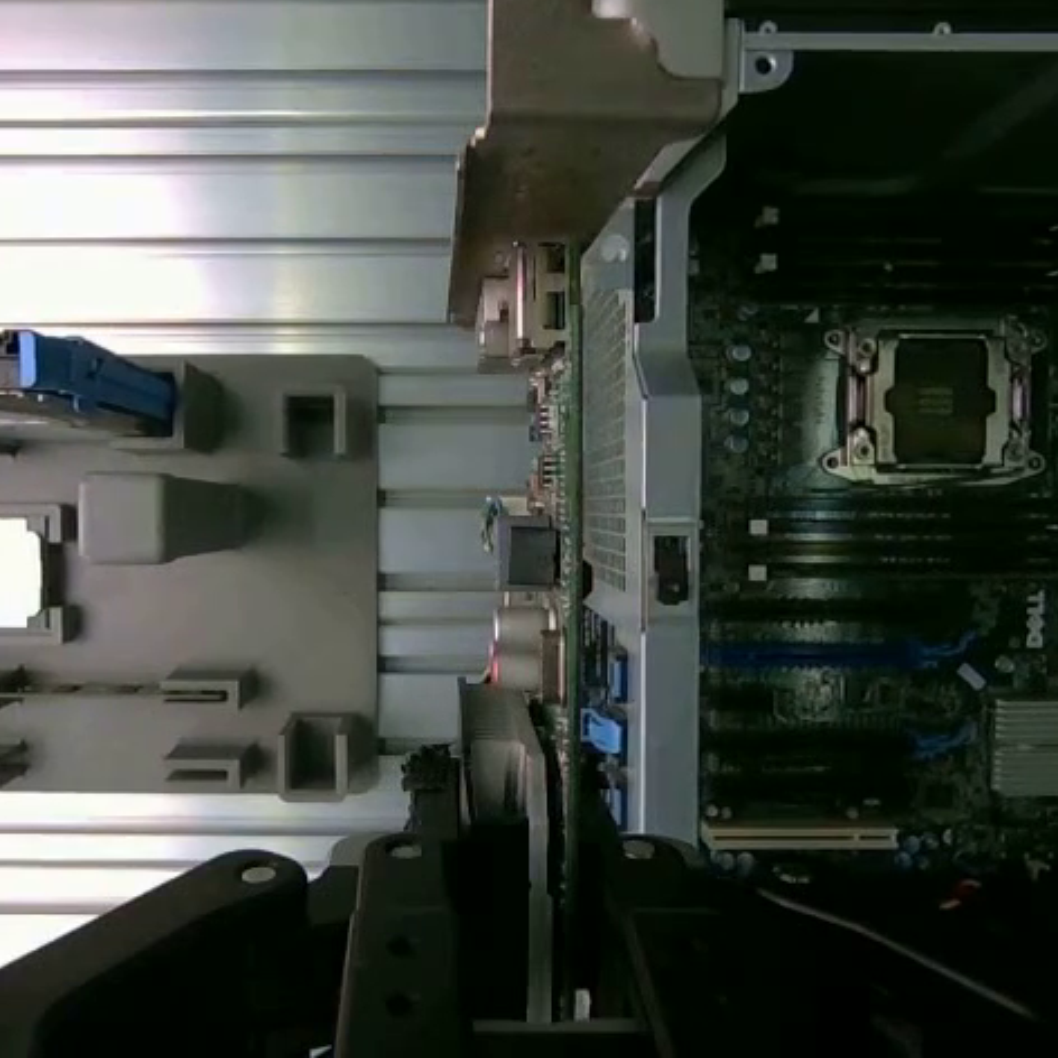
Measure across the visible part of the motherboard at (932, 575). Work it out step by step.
Physical size: about 30.5 cm
Edges: (932, 198), (932, 866)
Apparent size = 866 - 198 = 668 px
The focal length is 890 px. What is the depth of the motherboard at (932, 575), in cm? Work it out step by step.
Distance from the camera = focal length * physical size / apparent size = 890 * 30.5 / 668 = 40.6 cm
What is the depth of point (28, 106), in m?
0.418
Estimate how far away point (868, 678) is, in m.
0.403
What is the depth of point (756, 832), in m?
0.396
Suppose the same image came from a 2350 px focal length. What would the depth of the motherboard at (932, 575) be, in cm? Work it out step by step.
Distance from the camera = focal length * physical size / apparent size = 2350 * 30.5 / 668 = 107.3 cm
